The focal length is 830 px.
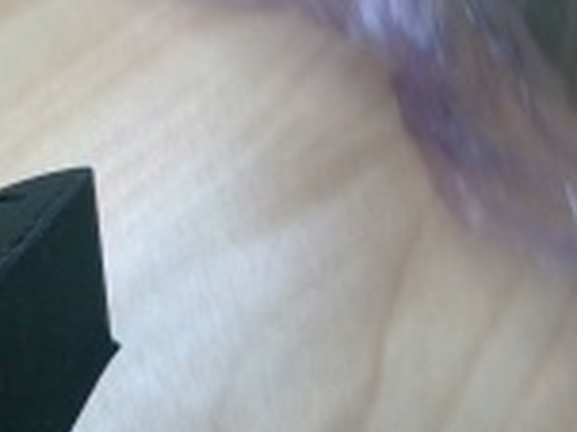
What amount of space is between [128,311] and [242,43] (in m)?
0.07

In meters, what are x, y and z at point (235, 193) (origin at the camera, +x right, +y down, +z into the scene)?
(-0.010, -0.005, 0.165)

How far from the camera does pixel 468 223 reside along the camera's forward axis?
0.16m

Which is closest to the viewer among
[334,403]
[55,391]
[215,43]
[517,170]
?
[55,391]

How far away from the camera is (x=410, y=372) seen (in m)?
0.14

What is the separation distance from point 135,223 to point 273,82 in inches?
1.70

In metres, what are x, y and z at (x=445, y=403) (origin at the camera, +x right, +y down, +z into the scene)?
(0.027, 0.032, 0.141)

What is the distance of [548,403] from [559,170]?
1.95 inches

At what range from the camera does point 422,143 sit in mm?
169

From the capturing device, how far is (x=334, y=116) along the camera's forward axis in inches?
6.85

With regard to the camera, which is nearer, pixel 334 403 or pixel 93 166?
pixel 334 403

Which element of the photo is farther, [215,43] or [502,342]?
[215,43]

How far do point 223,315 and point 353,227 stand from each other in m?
0.03

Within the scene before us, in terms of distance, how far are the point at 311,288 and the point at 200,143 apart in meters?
0.04

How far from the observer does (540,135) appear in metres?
0.17

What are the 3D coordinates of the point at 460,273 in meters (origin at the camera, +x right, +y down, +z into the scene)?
(0.032, 0.011, 0.154)

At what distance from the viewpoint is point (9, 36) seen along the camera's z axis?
0.19 meters

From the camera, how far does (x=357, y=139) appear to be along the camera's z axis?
17.1 cm

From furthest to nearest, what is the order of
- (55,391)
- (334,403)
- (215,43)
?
(215,43) > (334,403) > (55,391)

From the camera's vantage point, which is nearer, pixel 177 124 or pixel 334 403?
pixel 334 403

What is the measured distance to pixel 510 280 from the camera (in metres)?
0.15

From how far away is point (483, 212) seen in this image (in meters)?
0.16

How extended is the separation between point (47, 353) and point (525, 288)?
3.70 inches
